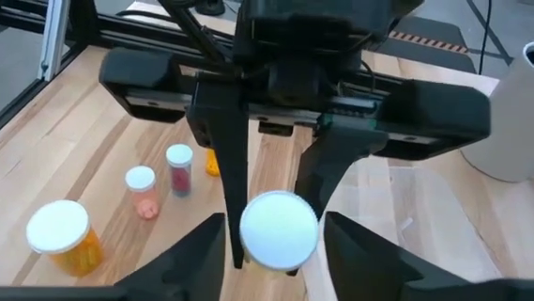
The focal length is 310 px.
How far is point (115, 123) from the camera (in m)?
0.404
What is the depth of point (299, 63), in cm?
14.3
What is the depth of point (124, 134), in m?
0.395
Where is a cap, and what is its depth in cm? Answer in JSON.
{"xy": [280, 229], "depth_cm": 10.2}
